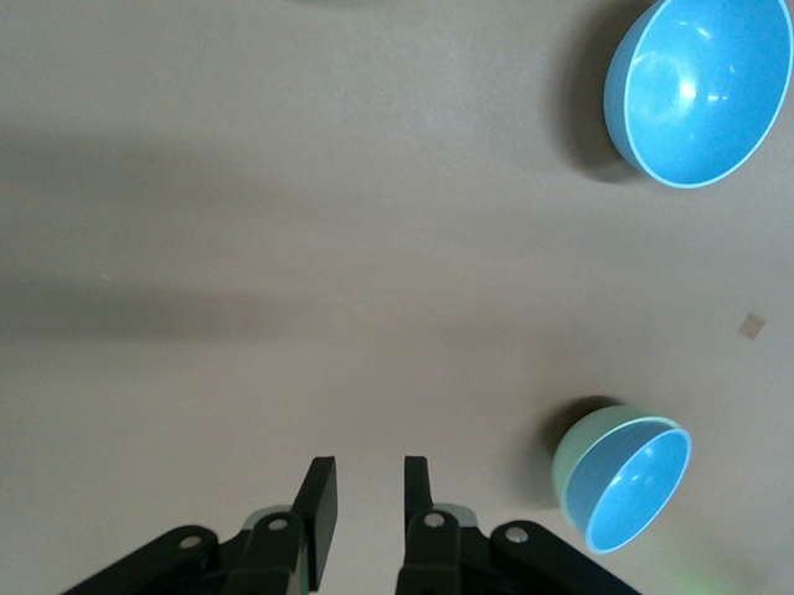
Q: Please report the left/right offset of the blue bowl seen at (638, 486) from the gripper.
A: right: 24.4 cm
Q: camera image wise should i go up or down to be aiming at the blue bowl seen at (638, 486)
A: down
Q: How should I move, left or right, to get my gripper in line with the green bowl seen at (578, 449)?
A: right
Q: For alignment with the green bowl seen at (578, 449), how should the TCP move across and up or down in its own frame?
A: right: 16.7 cm, down: 8.9 cm
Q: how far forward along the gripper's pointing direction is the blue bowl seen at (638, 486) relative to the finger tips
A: about 29.6 cm
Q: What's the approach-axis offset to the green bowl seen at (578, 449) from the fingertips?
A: about 25.1 cm
